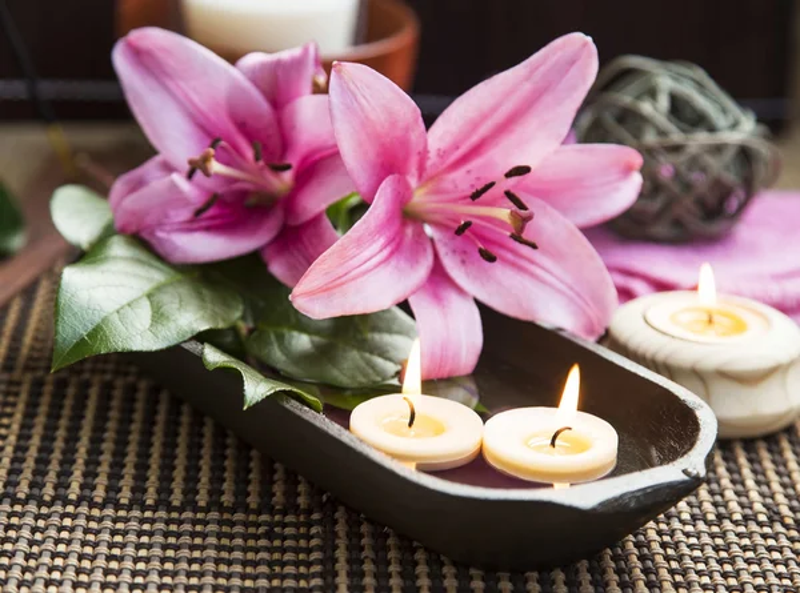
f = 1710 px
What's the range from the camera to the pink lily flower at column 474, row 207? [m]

Maybe 0.629 meters.

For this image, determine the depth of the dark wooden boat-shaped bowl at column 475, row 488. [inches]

Somewhere near 20.6 inches.

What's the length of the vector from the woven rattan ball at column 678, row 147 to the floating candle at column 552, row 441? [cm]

Estimated: 23.3 centimeters.

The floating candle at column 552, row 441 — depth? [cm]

Maybe 56.7 centimeters.

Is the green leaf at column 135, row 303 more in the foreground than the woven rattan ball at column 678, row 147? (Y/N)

Y

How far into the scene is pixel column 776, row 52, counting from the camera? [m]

That's 1.043 meters.

